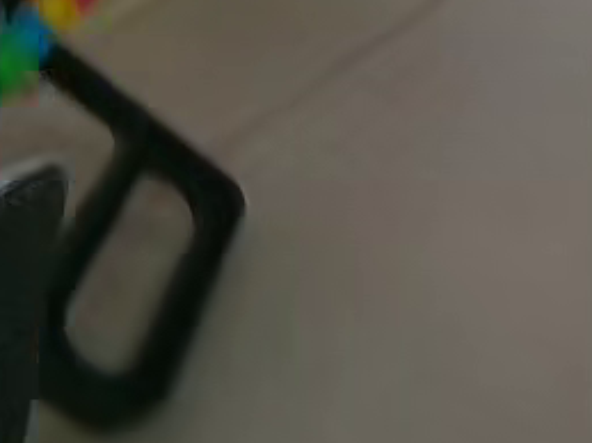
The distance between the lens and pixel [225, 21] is 13.0 inches.
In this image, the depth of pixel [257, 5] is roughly 13.2 inches.
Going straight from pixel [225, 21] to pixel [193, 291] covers 6.1 inches.
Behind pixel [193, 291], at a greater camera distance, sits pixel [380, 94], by 2.6 inches.
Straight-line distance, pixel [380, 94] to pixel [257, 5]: 3.4 inches.
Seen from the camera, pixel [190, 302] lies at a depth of 8.0 inches.
